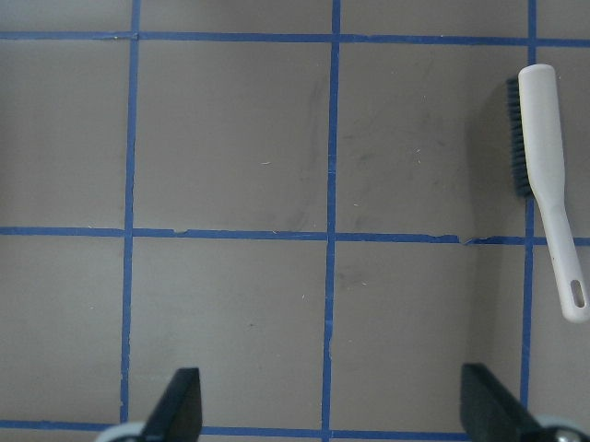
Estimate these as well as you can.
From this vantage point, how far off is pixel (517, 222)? 51.2 centimetres
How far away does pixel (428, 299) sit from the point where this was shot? 51.4 centimetres
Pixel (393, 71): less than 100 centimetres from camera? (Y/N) Y
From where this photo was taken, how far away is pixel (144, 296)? 51.8 centimetres
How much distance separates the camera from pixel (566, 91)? 51.0 centimetres
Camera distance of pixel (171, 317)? 51.8 centimetres
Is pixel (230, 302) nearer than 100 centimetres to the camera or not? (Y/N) Y
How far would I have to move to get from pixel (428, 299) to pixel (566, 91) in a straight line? 30.0 centimetres
